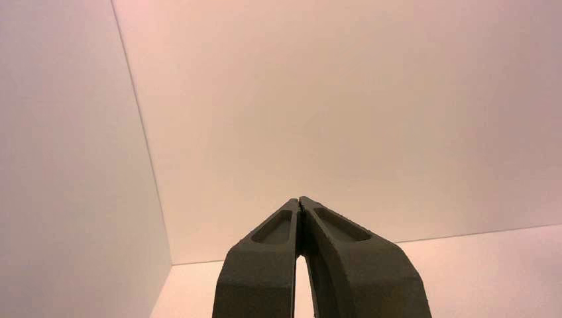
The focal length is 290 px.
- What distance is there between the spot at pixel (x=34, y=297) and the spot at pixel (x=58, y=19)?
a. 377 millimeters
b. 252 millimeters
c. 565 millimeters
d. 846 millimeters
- a
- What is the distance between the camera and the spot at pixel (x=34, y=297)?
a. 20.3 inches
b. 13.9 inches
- b
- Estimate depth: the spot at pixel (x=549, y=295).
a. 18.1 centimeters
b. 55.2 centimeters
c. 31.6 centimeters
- b
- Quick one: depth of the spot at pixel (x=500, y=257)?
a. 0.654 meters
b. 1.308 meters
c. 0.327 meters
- a
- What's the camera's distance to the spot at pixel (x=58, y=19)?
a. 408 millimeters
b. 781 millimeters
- a
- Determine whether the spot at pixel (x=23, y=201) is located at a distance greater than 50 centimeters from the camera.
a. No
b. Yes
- a
